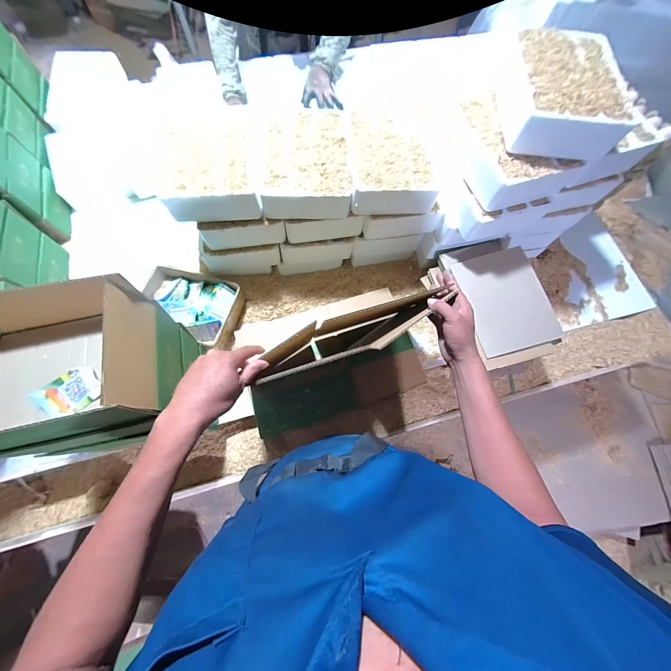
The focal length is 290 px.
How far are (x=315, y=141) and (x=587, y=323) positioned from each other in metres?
0.889

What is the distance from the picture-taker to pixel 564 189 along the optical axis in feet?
2.027

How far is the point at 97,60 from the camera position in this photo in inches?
38.08

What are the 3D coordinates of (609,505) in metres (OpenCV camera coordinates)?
(1.204, 0.745, 1.282)

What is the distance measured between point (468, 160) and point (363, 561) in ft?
2.324

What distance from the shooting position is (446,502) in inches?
8.83

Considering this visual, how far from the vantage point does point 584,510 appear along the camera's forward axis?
1.311 m

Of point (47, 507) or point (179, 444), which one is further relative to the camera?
point (47, 507)

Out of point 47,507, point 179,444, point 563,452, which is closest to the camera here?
point 179,444

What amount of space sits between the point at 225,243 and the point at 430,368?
59.4 centimetres

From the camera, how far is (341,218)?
2.129ft

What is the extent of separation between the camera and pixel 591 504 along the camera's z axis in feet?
4.288

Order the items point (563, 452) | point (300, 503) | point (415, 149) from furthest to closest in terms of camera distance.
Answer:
point (563, 452) → point (415, 149) → point (300, 503)

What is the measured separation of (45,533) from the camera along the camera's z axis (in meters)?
0.621

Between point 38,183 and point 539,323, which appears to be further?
point 38,183

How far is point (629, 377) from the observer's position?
4.458 feet

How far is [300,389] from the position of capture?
69.5 cm

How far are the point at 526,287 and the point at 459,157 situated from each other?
12.92 inches

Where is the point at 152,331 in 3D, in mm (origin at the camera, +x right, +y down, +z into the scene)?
(-296, -6, 473)

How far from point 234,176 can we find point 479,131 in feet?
1.587

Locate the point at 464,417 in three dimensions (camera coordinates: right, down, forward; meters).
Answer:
(0.207, 0.131, 0.467)

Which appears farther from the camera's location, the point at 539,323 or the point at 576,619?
the point at 539,323

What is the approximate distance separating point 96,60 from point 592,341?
1.789 metres
